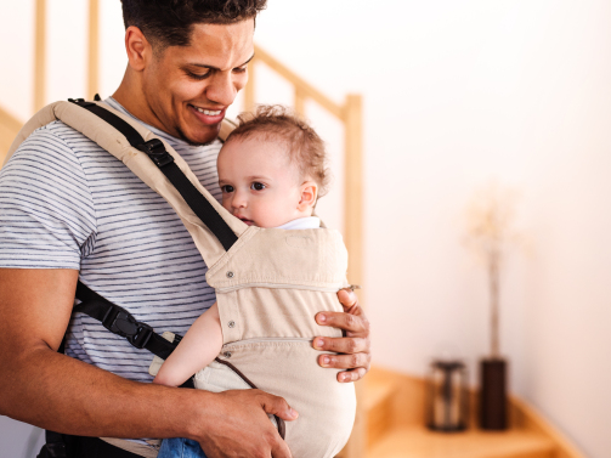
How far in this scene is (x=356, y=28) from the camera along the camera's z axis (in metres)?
3.87

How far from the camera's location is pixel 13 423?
2.24m

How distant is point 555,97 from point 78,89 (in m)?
2.71

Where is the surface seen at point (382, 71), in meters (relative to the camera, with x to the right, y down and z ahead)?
(0.51, -1.06, 3.87)

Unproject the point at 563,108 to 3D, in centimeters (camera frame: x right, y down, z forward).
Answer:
(148, -69, 333)

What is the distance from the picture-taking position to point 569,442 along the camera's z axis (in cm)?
315

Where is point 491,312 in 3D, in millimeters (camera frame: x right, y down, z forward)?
(1223, 552, 3806)

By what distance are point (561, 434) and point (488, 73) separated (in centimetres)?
232

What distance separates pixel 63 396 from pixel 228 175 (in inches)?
18.5

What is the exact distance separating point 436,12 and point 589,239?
1880 mm

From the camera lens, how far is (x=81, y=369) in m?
0.84

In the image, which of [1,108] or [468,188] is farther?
[468,188]

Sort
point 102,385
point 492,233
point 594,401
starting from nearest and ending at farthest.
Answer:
point 102,385 → point 594,401 → point 492,233

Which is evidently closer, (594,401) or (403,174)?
(594,401)

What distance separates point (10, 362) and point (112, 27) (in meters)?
2.69

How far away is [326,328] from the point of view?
3.10 feet

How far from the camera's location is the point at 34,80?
2262mm

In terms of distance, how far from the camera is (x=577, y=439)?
3.07 metres

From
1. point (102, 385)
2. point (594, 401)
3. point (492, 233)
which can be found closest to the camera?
point (102, 385)

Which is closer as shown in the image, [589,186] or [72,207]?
[72,207]

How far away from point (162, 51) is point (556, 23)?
3.05 meters

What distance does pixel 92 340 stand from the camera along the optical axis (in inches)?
37.1

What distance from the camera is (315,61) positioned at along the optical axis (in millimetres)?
3838
